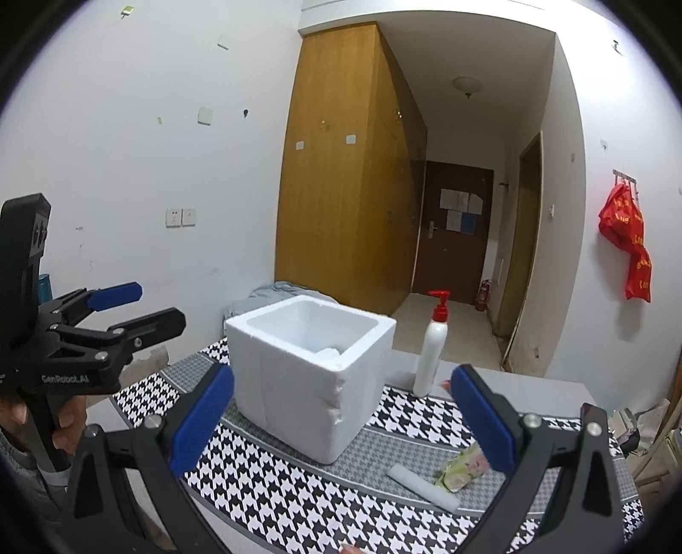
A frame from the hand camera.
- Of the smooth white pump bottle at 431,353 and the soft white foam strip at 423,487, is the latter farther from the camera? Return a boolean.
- False
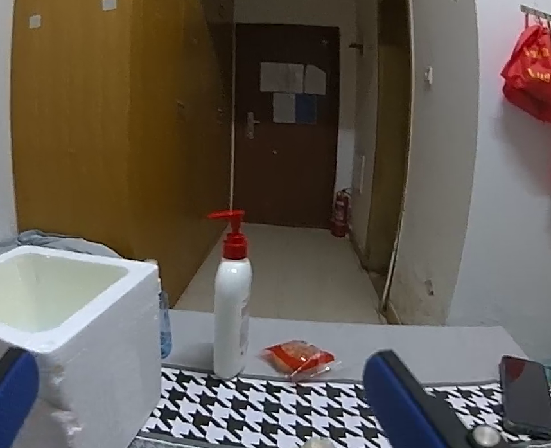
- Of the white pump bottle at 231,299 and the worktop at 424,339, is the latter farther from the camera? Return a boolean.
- True
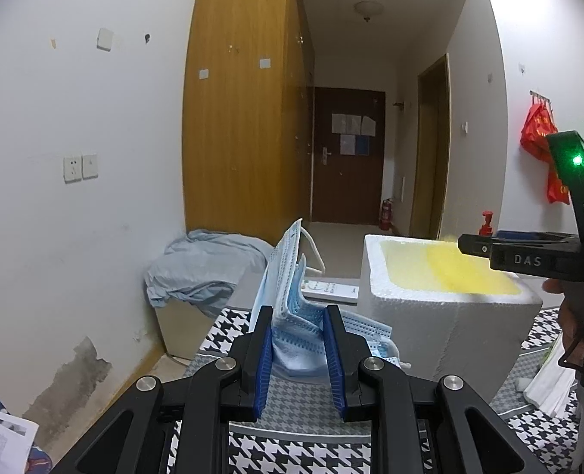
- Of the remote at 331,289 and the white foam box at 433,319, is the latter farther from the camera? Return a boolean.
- False
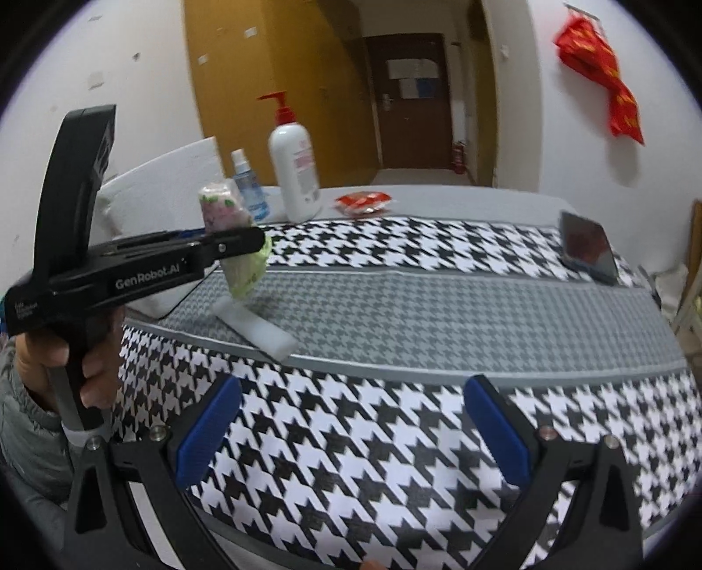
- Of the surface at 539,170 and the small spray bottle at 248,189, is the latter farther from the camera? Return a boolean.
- False
